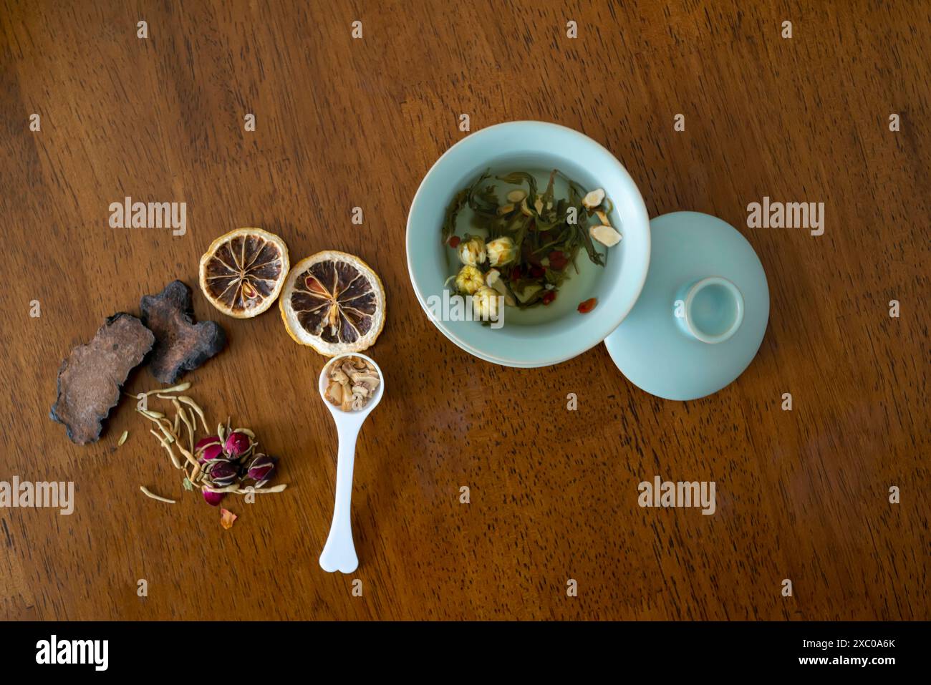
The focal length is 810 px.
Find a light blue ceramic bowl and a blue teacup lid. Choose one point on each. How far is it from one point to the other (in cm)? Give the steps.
Light blue ceramic bowl: pixel (593, 281), depth ≈ 33.4 cm
Blue teacup lid: pixel (694, 310), depth ≈ 33.4 cm
Offset across the image ≈ 4.3 cm
Depth offset = 33.4 − 33.4 = 0.0 cm
Distance = √(offset across the image² + depth offset²) = √(4.3² + 0.0²) = 4.3 cm
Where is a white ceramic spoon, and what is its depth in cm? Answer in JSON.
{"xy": [344, 467], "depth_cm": 35.6}
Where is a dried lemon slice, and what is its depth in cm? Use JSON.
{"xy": [334, 303], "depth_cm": 36.1}
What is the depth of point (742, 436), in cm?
36.9
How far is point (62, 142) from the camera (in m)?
0.376
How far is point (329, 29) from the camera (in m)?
0.371
